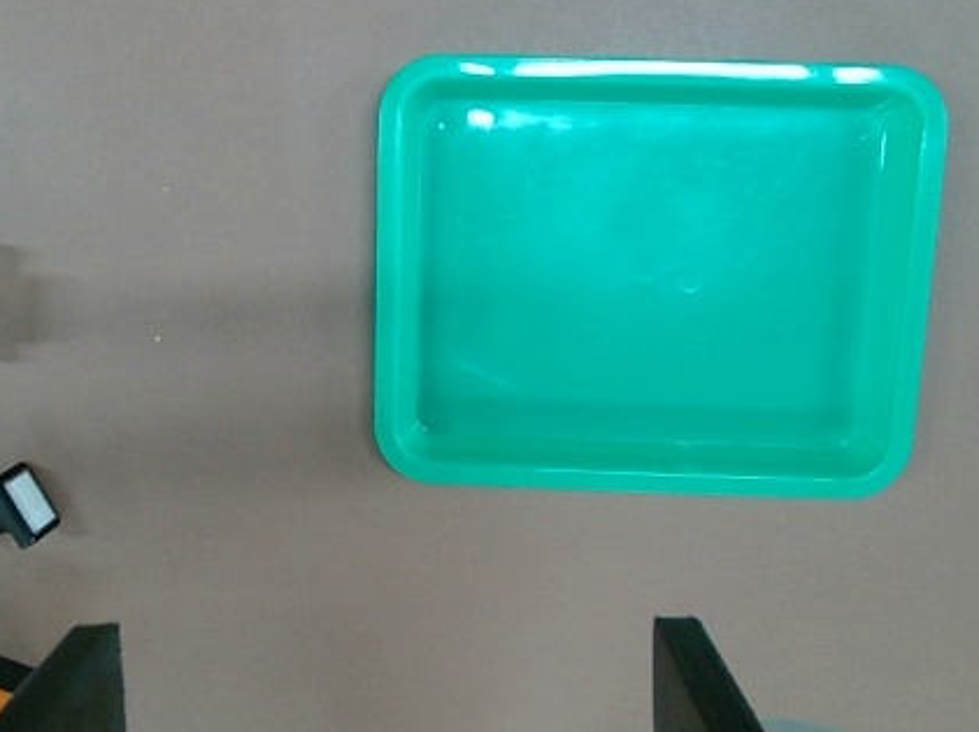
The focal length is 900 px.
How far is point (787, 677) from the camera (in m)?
0.605
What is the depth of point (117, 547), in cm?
61.6
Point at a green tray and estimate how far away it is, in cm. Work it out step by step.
Position in the image: (656, 268)
Endpoints: (377, 268), (928, 283)
Size in pixels = √((928 - 377)² + (283 - 268)²) = 551 px
Real size ≈ 33.3 cm
Depth = focal length · real size / size in pixels = 900 · 33.3 / 551 = 54.4 cm
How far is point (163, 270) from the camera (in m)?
0.582
